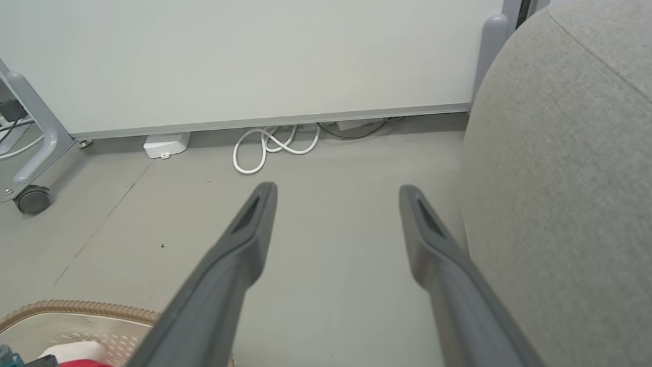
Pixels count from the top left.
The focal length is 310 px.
1. Which is closer: point 390,152, the small white box at pixel 167,144?
Point 390,152.
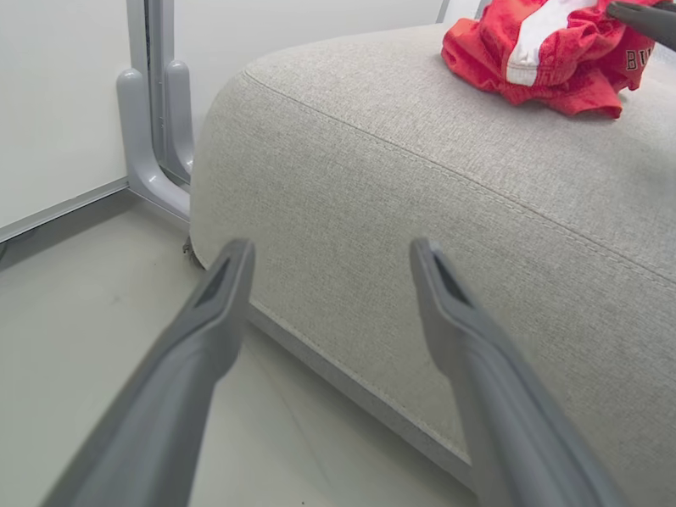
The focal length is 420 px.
2. Which is closer: the seat at pixel 526,224, point 228,15?
The seat at pixel 526,224.
